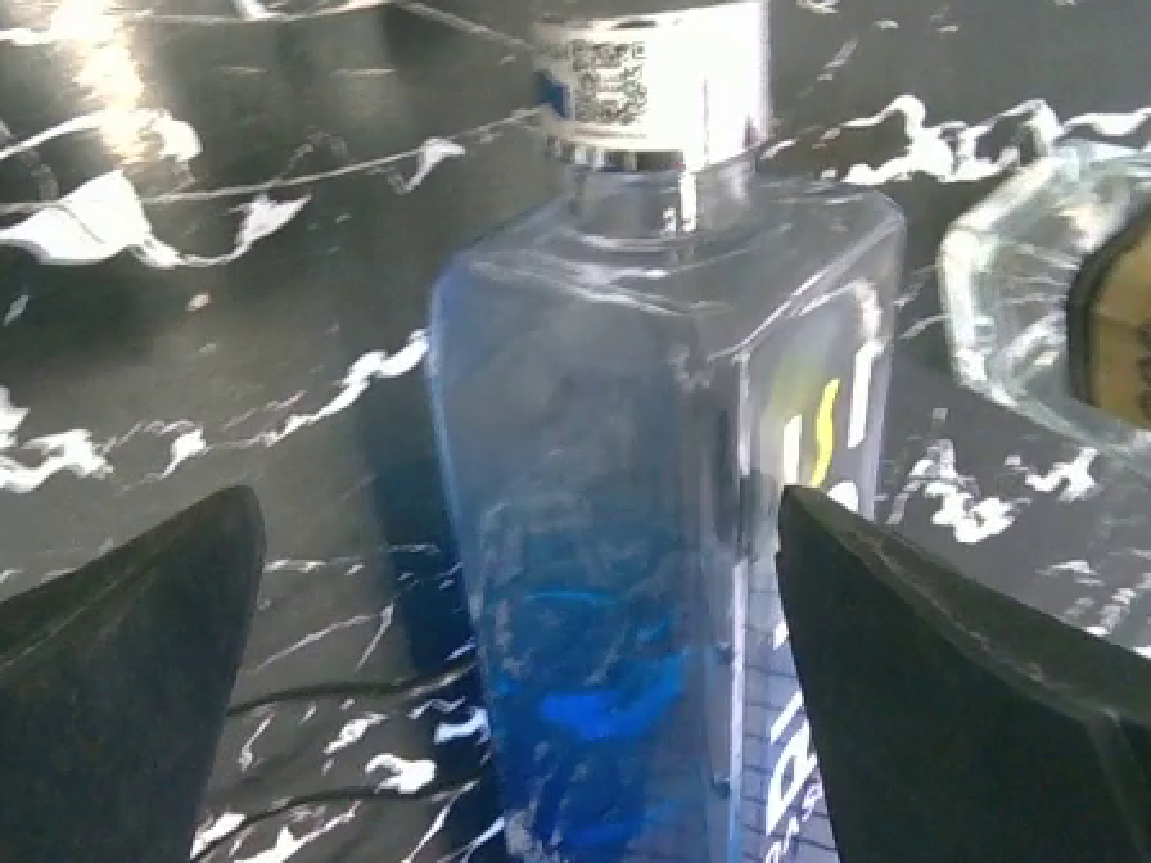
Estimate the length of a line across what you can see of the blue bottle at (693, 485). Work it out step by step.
Physical size ≈ 7.3 cm
Endpoints: (443, 465), (868, 500)
Size in the image = √((868 − 443)² + (500 − 465)²) = 426 px
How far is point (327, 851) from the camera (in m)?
0.248
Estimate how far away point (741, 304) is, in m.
0.141
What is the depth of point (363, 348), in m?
0.199
